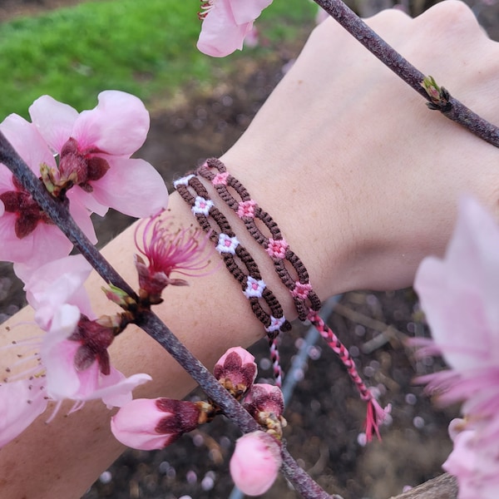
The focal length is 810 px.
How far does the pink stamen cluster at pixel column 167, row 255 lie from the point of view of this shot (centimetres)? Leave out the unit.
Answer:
19.8
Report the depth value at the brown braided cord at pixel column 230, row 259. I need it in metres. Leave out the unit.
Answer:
0.271
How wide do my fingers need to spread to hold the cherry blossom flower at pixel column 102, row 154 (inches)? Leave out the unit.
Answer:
1.6
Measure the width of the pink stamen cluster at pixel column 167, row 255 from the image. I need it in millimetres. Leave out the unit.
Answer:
19
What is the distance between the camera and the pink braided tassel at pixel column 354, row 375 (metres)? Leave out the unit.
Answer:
0.270
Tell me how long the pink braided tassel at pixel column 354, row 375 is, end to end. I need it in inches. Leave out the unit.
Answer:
1.9
